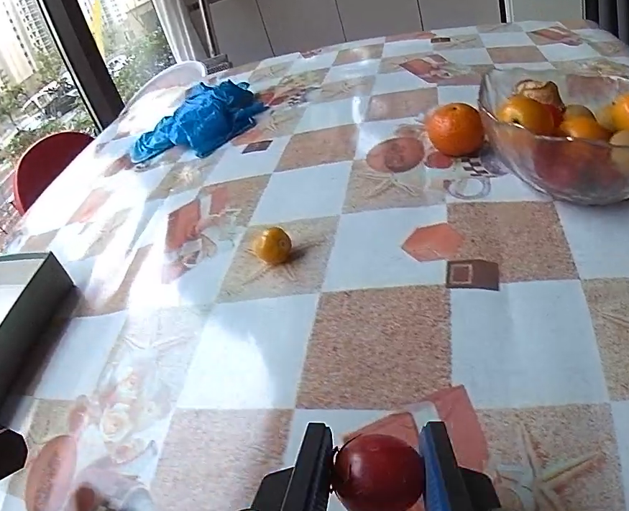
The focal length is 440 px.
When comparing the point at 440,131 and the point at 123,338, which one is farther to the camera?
the point at 440,131

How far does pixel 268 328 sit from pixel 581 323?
0.146m

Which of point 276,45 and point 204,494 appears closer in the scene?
point 204,494

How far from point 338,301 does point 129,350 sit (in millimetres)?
124

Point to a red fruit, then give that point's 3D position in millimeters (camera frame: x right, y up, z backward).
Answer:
(379,476), at (15, -53, -97)

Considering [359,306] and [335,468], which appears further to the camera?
[359,306]

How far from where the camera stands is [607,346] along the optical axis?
0.493ft

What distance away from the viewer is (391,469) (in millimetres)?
97

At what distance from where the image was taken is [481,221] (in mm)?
229

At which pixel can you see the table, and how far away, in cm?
(528, 325), 17.1 cm

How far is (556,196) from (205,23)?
157.7cm

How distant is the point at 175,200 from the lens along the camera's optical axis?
1.171 feet

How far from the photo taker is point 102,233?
0.365 m

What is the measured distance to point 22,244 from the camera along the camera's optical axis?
42.8 centimetres

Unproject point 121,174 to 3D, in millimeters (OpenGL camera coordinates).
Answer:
(-217, 97, -461)

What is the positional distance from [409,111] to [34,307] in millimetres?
335

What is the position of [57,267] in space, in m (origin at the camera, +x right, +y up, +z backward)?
(-0.199, -0.002, -0.300)

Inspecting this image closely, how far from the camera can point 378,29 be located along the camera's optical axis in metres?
1.478

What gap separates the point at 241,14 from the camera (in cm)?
150.3
